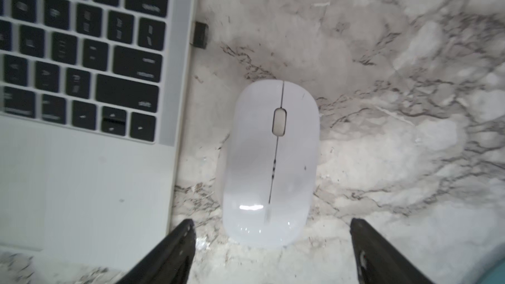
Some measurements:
To reach the white computer mouse, does the laptop need to go left or right, judging by the image?
[a] right
[b] left
Answer: [a]
The white computer mouse is the goal: which vertical direction on screen gets the laptop there?
[a] down
[b] up
Answer: [a]
Can you tell me whether moving the gripper 0.08 m forward would leave its fingertips short of the white computer mouse?
[a] No
[b] Yes
Answer: [a]
